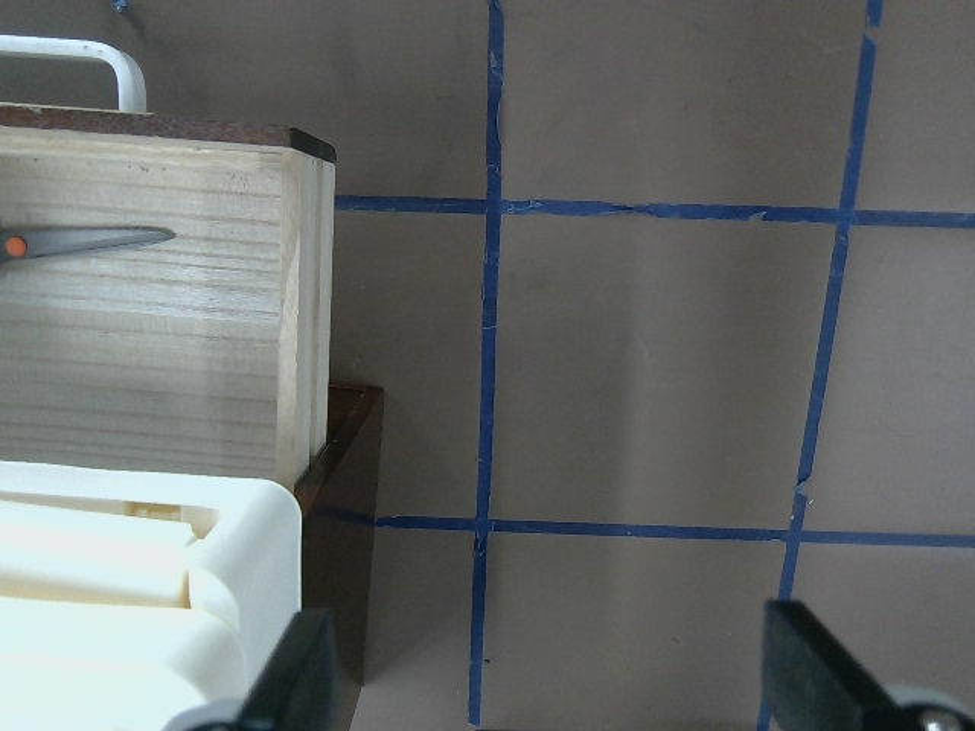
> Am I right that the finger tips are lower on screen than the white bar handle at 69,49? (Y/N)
Y.
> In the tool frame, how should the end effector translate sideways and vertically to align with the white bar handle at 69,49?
You'd move 20.6 centimeters left and 18.8 centimeters up.
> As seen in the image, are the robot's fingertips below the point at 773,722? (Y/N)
N.
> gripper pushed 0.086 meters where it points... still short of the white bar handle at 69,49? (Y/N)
Y
